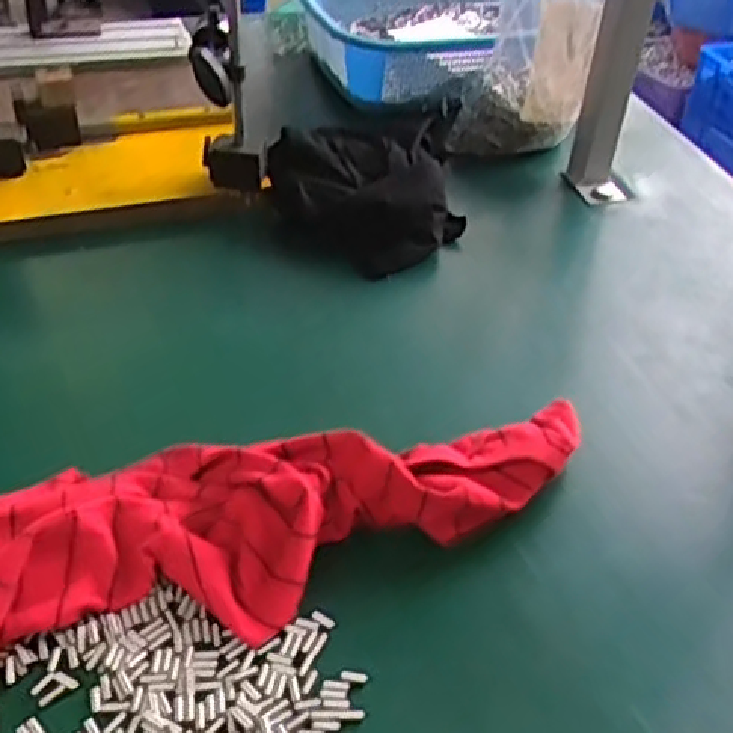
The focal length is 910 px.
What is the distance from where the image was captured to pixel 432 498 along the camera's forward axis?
1.683 ft

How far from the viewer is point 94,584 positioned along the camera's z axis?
0.490 metres

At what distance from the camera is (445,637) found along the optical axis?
1.609 feet

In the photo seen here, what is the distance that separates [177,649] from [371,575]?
0.111 metres

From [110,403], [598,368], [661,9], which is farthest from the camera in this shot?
[661,9]

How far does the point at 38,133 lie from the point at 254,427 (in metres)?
0.317

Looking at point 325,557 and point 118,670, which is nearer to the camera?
point 118,670

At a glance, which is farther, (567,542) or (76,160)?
(76,160)

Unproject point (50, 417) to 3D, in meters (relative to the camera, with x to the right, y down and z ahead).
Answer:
(-0.249, 0.040, 0.731)

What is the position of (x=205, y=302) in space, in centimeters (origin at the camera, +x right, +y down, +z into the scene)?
(-12.8, -5.1, 73.2)

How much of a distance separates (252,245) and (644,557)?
387 mm

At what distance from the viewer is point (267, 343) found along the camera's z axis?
0.712 metres

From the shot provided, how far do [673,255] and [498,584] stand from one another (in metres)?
0.371

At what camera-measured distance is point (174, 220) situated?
29.63 inches

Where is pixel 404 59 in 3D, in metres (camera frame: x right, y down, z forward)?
(0.036, -0.291, 0.859)

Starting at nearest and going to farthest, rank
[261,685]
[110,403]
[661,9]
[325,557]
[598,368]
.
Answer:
1. [261,685]
2. [325,557]
3. [598,368]
4. [110,403]
5. [661,9]

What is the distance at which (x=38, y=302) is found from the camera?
736mm

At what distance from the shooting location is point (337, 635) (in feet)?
1.599

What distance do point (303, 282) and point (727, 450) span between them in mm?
335

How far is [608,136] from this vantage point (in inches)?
30.90

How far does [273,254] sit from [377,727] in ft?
1.301

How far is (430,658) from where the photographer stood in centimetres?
48.1
